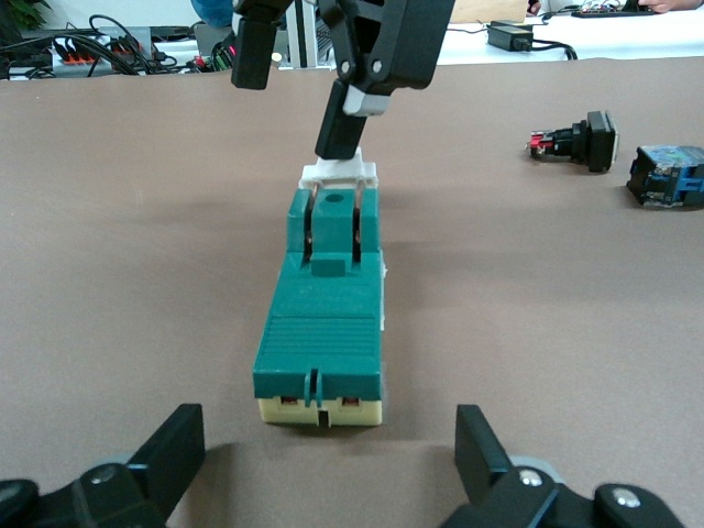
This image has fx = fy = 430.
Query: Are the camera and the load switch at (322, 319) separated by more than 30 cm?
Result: no
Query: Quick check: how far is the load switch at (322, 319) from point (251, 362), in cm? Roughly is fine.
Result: Somewhere around 5 cm.
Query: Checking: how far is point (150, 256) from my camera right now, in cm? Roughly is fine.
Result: About 25 cm.
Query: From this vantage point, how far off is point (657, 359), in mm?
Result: Somewhere near 176 mm.
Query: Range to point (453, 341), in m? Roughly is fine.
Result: 0.19 m from the camera.
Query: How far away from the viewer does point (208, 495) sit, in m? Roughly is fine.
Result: 0.14 m.
